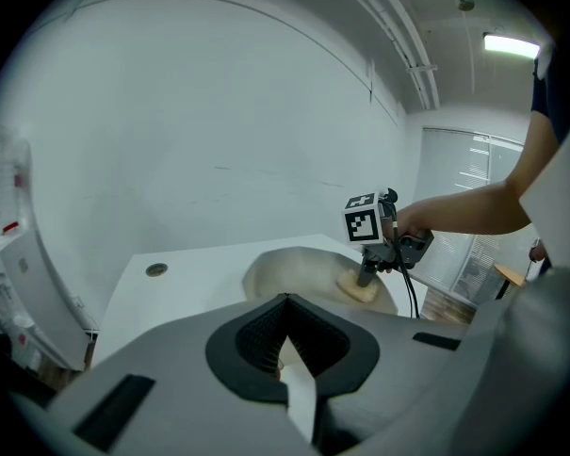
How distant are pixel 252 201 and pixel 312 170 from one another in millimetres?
493

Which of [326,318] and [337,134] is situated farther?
[337,134]

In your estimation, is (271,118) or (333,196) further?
(333,196)

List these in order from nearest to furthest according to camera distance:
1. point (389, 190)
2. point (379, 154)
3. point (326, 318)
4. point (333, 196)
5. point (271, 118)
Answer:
point (326, 318), point (271, 118), point (333, 196), point (379, 154), point (389, 190)

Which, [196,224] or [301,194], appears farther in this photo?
[301,194]

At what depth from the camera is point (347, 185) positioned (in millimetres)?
1245

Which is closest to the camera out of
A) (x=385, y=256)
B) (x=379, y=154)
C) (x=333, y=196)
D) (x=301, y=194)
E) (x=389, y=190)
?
(x=385, y=256)

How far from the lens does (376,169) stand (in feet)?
4.97

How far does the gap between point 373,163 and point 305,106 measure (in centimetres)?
111.9

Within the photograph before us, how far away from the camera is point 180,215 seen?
23.63 inches

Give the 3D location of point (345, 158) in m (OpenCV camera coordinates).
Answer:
(0.538, -0.620, 1.144)

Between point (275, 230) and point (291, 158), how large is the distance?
1.558 feet

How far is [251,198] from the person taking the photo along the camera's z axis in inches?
30.66

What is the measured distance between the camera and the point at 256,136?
2.279 ft

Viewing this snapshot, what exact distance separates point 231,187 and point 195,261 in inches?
16.83

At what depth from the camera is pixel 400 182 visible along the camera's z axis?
219.9 centimetres

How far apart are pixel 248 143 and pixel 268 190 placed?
0.948ft

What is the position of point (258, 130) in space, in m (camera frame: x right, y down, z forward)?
(-0.145, -0.539, 0.690)

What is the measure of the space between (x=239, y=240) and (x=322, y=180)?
75.1 centimetres

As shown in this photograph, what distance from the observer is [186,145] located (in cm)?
52.7

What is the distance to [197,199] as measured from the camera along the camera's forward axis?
0.63 metres

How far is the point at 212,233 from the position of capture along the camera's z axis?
0.71 m

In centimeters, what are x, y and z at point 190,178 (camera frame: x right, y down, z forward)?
(-44.6, -23.5, 58.4)
